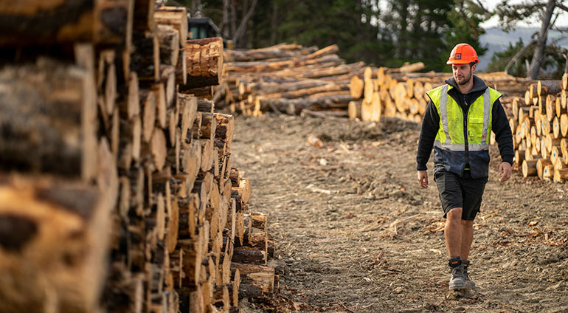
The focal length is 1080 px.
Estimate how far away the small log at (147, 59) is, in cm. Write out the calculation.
Endpoints: (145, 32), (146, 81)
Real span ≈ 20.0 cm
Span in pixels = √((146 − 145)² + (81 − 32)²) = 49 px
Distance = focal length × real span ÷ span in pixels = 1080 × 20.0 ÷ 49 = 440.8 cm
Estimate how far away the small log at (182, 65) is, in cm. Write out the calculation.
Endpoints: (181, 49), (181, 85)
Real span ≈ 17.9 cm
Span in pixels = 85 − 49 = 36 px
Distance = focal length × real span ÷ span in pixels = 1080 × 17.9 ÷ 36 = 537.0 cm
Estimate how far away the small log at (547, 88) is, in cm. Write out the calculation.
Endpoints: (537, 88), (561, 87)
Real span ≈ 35.4 cm
Span in pixels = √((561 − 537)² + (88 − 87)²) = 24 px
Distance = focal length × real span ÷ span in pixels = 1080 × 35.4 ÷ 24 = 1593.0 cm
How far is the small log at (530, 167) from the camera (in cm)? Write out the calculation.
Endpoints: (529, 159), (529, 176)
Real span ≈ 24.8 cm
Span in pixels = 176 − 159 = 17 px
Distance = focal length × real span ÷ span in pixels = 1080 × 24.8 ÷ 17 = 1575.5 cm
